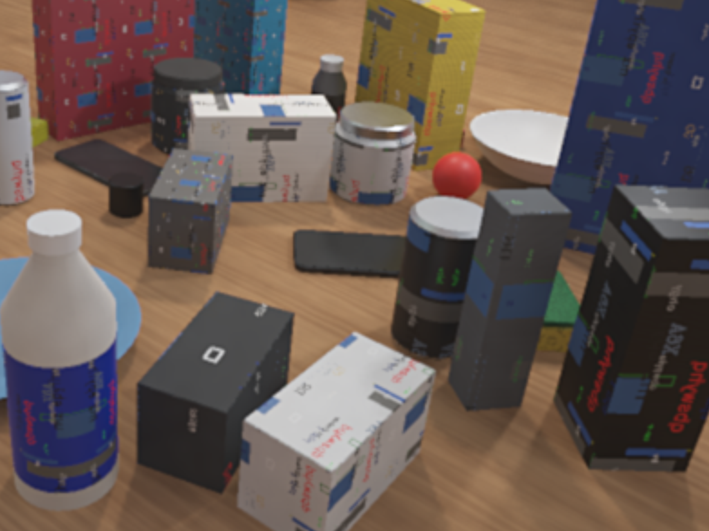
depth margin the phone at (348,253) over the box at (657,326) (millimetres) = 267
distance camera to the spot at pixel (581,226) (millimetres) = 907
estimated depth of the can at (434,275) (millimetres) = 679
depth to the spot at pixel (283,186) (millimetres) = 929
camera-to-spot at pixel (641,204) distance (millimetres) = 578
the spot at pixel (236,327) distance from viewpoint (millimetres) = 605
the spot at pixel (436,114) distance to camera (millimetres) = 1023
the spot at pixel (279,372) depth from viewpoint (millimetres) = 632
